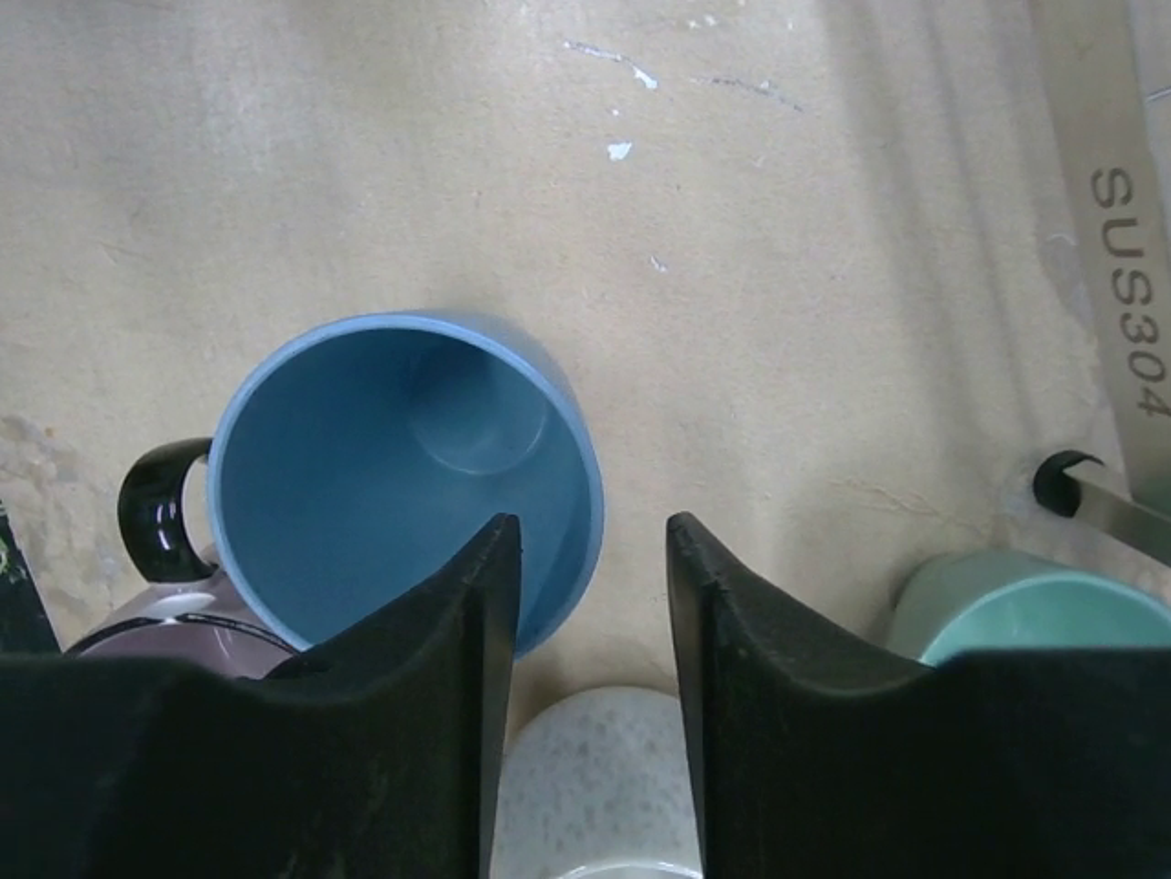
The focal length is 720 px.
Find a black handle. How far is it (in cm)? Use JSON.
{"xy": [152, 530], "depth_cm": 17.2}
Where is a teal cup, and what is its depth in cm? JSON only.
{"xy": [934, 621], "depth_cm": 20.8}
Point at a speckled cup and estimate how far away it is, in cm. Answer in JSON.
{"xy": [595, 786], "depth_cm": 20.8}
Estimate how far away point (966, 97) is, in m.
0.220
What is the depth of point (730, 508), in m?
0.254
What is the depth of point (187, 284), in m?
0.230
